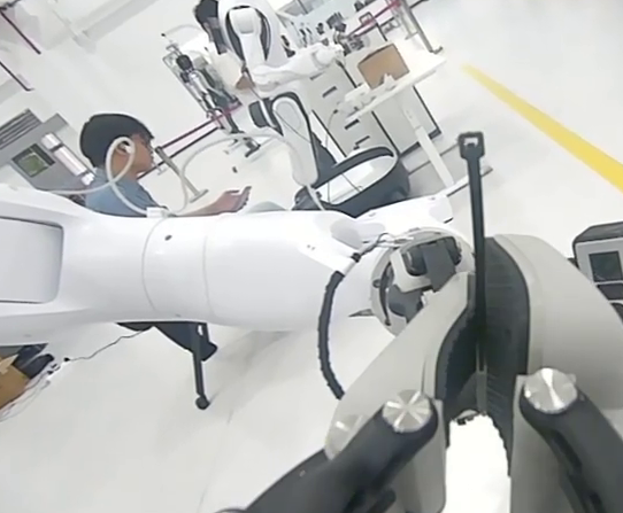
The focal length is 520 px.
I need the actual distance from the surface at (446, 15) to the surface at (45, 273), not the on-screen one. Give it in m. 6.25
What's the distance to the surface at (79, 41) from the camera position, in m? 6.72
What's the range from the camera to the surface at (247, 54), in m? 2.61
Less than 1 m between the lens and the surface at (346, 77)? Answer yes or no. no
Of the surface at (453, 80) and the surface at (45, 273), is the latter farther from the camera? Answer yes or no. no
Is the surface at (352, 359) nearer the camera than the surface at (446, 15), or is it the reverse? surface at (352, 359)
